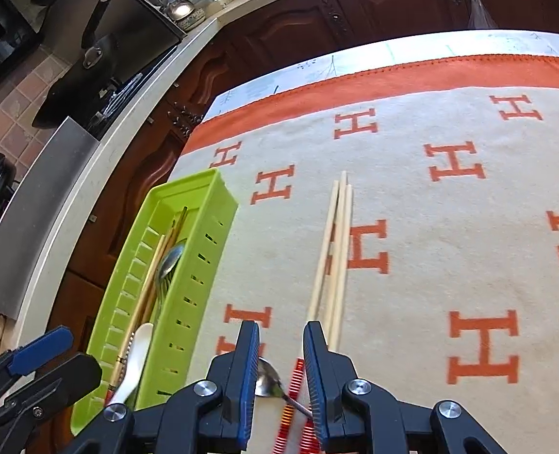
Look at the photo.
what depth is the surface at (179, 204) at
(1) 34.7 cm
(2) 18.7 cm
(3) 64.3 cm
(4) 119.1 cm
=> 1
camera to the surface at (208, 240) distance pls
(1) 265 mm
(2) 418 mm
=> 1
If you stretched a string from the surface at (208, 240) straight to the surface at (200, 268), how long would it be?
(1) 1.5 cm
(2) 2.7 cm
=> 2
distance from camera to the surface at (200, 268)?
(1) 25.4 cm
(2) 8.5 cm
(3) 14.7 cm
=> 1
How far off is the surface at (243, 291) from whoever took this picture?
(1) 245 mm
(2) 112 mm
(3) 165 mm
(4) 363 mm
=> 1
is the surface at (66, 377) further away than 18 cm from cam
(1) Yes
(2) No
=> 2
